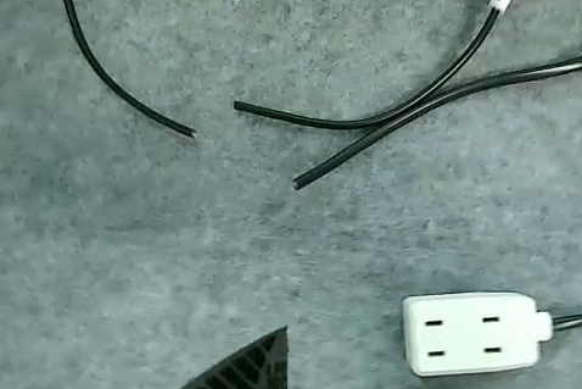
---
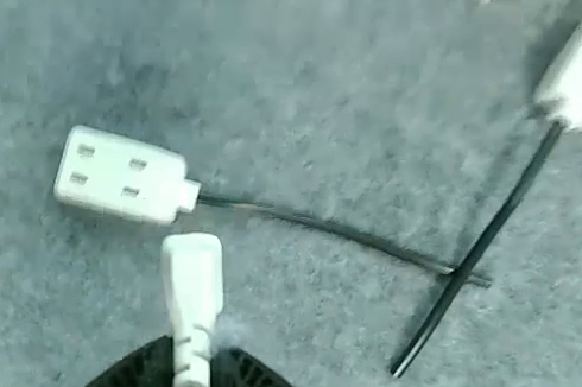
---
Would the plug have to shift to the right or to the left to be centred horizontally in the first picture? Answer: left
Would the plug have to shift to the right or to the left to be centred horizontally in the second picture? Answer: right
